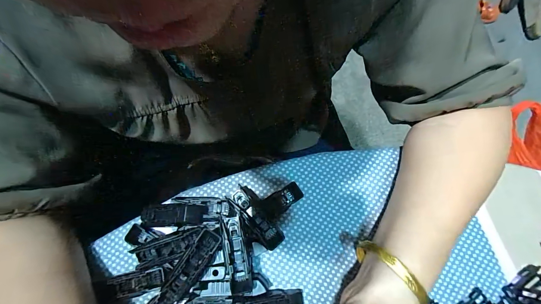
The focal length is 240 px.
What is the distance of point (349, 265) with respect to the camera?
24.2 centimetres

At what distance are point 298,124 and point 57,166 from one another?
387 millimetres

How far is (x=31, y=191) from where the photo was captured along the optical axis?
215mm

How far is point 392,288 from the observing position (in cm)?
15.4

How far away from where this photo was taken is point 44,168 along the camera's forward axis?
215mm

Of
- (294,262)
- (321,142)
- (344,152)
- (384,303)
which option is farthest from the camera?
(321,142)

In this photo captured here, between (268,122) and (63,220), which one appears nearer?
(63,220)

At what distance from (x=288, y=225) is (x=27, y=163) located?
23.9 cm

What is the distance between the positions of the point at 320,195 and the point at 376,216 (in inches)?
2.39

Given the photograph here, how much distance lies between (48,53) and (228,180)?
0.578 feet

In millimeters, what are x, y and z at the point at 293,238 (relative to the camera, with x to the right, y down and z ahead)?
(24, 88, 248)

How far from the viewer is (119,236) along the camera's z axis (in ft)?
0.818

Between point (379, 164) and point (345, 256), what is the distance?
0.103 metres

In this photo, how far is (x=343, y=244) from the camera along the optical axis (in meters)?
0.247

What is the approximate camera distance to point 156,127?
268 mm

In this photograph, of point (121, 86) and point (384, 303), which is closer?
point (384, 303)

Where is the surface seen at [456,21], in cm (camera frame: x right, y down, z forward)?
(14.3, -10.0, 18.7)

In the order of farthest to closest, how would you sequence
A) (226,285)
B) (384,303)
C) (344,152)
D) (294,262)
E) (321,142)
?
(321,142), (344,152), (294,262), (226,285), (384,303)

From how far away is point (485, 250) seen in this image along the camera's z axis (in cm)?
24.3

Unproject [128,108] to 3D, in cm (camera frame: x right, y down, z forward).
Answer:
(-13.7, -4.2, 23.6)

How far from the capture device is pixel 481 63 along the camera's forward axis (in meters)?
0.196

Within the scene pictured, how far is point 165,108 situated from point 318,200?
189 mm
